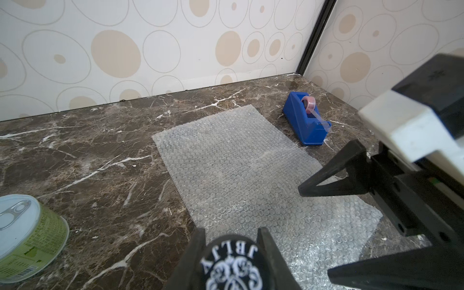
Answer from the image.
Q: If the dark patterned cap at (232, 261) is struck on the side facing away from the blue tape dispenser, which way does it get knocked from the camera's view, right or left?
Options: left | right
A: right
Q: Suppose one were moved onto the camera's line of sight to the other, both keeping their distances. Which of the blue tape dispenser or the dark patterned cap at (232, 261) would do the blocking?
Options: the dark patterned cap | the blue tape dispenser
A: the dark patterned cap
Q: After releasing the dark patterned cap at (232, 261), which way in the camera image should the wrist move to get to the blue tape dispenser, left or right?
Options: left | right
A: right
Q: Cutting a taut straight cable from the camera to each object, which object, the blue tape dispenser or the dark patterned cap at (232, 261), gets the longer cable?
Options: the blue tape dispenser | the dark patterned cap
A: the blue tape dispenser
